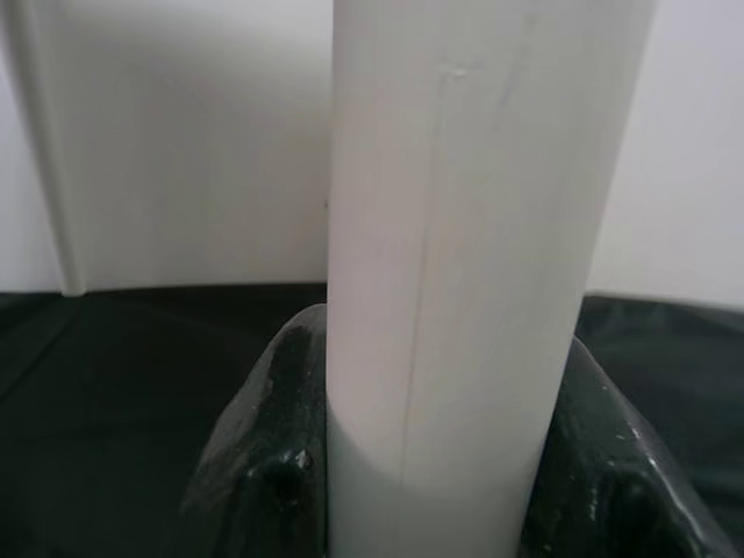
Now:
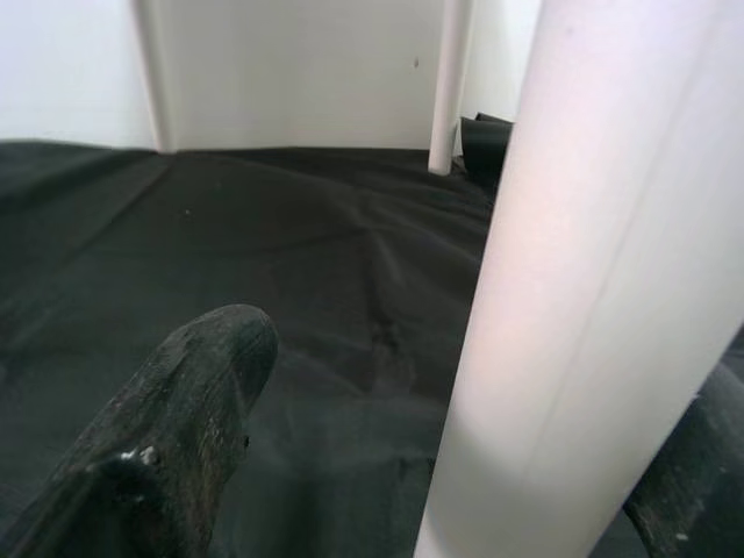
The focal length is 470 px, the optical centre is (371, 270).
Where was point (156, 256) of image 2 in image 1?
[48, 449]
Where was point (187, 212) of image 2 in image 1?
[89, 377]
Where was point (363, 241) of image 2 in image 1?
hidden
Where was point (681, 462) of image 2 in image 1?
on the gripper
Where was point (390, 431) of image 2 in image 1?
out of view
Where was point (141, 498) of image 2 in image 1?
on the gripper
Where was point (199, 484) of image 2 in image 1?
on the gripper
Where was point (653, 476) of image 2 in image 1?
on the gripper
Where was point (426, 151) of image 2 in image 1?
hidden
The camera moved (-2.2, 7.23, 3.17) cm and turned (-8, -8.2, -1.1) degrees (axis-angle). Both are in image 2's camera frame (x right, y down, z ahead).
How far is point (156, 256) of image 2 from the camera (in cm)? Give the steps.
In image 1: (48, 449)
Lens distortion: small
Corrected for the turn = (48, 449) rotated by (8, 8.2, 1.1) degrees = (146, 361)
Disparity in y = 361 − 256 = 105 px
Pixels from centre = 361 − 270 = 91 px
Depth = (focal length × move down − pixels from centre × move ahead) / disparity = (470 × 7.23 − 91 × 3.17) / 105 = (3398.1 − 288.47) / 105 = 3109.63 / 105 = 29.6 cm
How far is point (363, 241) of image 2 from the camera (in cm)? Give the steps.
In image 1: hidden, so can't triangulate
Depth by eye ≈ 34.3 cm
